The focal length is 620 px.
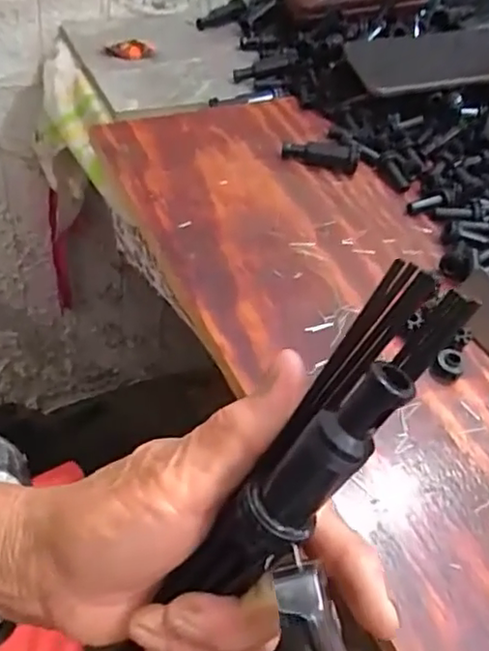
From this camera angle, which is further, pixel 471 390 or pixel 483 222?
pixel 483 222

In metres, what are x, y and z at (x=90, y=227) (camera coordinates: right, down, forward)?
(-0.247, -0.157, 0.982)

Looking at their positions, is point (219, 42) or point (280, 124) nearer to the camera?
point (280, 124)

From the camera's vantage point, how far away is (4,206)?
83.9 centimetres

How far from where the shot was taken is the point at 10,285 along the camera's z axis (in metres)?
0.960

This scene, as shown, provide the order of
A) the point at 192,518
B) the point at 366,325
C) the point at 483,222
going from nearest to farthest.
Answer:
the point at 366,325 < the point at 192,518 < the point at 483,222

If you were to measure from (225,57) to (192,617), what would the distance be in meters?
0.629

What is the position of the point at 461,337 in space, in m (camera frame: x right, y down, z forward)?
(0.143, 0.008, 0.418)

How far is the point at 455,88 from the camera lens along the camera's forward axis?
607mm

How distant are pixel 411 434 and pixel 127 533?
0.222 m

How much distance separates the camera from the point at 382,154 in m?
0.547

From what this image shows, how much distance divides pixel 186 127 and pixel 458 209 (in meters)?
0.242

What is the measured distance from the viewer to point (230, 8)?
748mm

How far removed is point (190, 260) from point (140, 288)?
0.671 metres

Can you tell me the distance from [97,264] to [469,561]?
84.3 cm

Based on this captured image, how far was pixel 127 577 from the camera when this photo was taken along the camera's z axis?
0.683ft

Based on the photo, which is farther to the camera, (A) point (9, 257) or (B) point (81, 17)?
(A) point (9, 257)

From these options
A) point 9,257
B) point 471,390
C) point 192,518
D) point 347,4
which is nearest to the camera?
point 192,518

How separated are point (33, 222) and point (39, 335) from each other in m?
0.298

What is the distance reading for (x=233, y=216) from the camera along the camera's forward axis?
0.485m

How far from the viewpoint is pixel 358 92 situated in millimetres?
606

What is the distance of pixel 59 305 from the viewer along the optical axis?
1030 mm

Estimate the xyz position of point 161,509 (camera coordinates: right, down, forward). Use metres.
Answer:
(-0.026, 0.058, 0.194)
